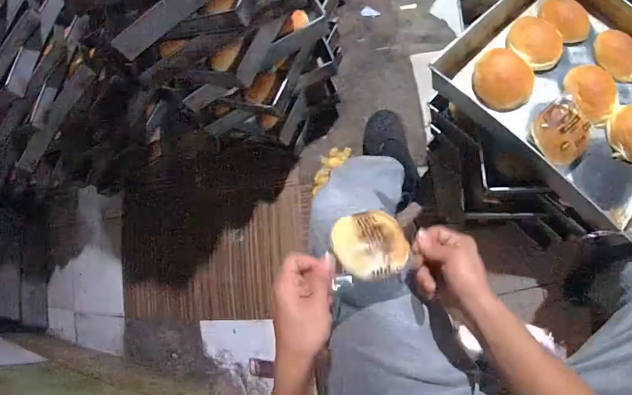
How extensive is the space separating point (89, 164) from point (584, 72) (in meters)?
1.628

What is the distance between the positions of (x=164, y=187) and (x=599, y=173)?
126.9 centimetres

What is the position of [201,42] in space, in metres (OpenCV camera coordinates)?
(-0.268, -0.337, 0.731)

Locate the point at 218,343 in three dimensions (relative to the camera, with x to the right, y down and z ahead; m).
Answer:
(-0.321, 0.455, 1.057)

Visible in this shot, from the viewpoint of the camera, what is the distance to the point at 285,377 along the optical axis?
364mm

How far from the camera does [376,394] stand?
1.478 ft

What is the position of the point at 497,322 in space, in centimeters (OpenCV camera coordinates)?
(20.8, 15.0, 37.0)

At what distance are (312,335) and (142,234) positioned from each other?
108.2 cm

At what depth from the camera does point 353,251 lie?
0.438 meters

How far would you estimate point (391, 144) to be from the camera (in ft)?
3.351

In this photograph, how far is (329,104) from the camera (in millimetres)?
1107

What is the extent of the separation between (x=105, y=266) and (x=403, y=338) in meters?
1.281

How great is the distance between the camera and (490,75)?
49.9cm

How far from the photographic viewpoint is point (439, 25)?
3.506 ft

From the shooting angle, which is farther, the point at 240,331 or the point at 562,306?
the point at 240,331

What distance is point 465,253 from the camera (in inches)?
16.09

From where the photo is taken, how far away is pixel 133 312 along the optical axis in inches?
46.48

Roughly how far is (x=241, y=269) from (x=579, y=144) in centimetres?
96.8

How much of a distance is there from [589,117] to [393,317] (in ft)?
1.454
